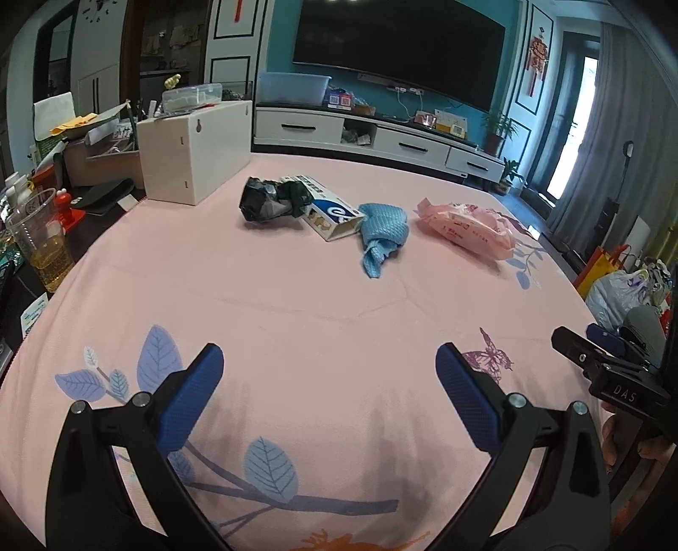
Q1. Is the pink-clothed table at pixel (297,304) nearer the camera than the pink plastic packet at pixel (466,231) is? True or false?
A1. true

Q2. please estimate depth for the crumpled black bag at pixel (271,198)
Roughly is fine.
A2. 25 cm.

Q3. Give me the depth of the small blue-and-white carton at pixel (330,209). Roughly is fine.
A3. The small blue-and-white carton at pixel (330,209) sits about 29 cm away.

